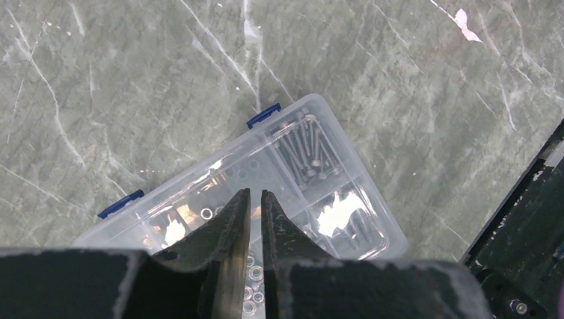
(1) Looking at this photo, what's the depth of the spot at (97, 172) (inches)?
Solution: 9.9 in.
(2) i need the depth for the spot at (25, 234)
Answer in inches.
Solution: 9.8 in.
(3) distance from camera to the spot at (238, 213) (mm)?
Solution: 111 mm.
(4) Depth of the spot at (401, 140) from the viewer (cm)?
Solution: 27.7 cm.
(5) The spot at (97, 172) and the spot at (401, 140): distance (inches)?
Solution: 9.9 in.
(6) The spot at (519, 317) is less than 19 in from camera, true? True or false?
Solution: True.
